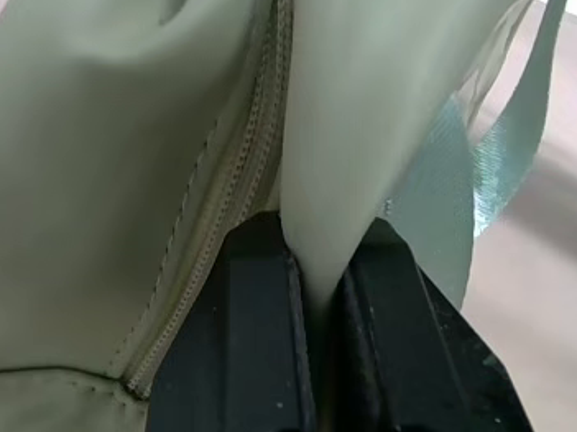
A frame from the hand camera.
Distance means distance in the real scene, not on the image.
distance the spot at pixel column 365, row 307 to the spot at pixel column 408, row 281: 0.6 centimetres
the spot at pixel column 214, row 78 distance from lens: 9.1 centimetres
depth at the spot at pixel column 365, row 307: 6.7 centimetres
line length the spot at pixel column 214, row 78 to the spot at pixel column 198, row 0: 1.1 centimetres
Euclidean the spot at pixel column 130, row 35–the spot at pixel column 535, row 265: 26.7 centimetres
